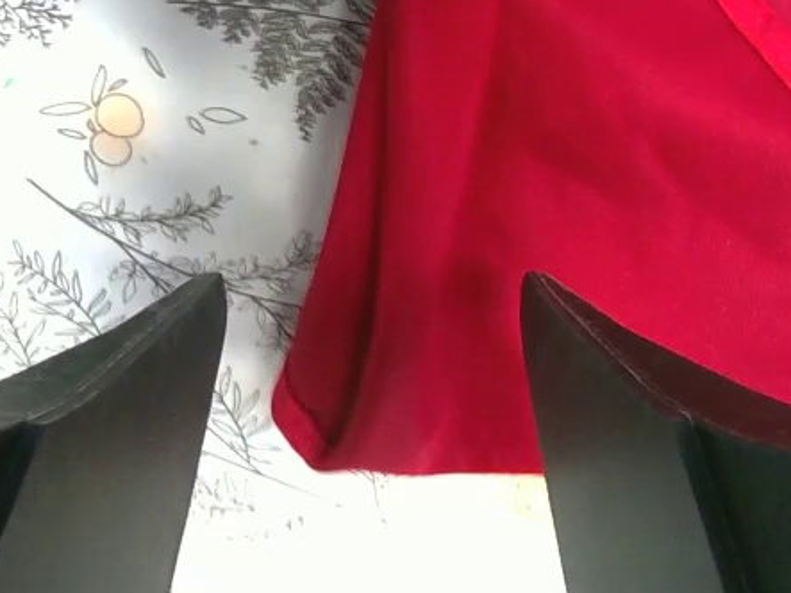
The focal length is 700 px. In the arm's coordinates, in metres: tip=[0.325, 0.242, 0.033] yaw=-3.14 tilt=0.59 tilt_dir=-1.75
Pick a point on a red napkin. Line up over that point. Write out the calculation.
Red napkin: at (681, 116)
Where the gripper would land: (363, 262)
Offset right in the image ≈ 0.076 m
Offset up in the image ≈ 0.033 m
Image right, in the arm's axes = (cos(yaw), sin(yaw)) = (cos(-3.14), sin(-3.14)) = (-1.000, -0.002)
Image up, in the arm's axes = (-sin(yaw), cos(yaw)) = (0.002, -1.000)
Move = offset right * image right + offset up * image up = 0.076 * (-1.000, -0.002) + 0.033 * (0.002, -1.000) = (-0.076, -0.033) m
Goal = tip + move = (0.325, 0.242) + (-0.076, -0.033) = (0.249, 0.209) m
Distance to move = sqrt((-0.076)^2 + (-0.033)^2) = 0.083 m
Lined up to begin with (within 0.02 m)? 0.083 >= 0.02, so no
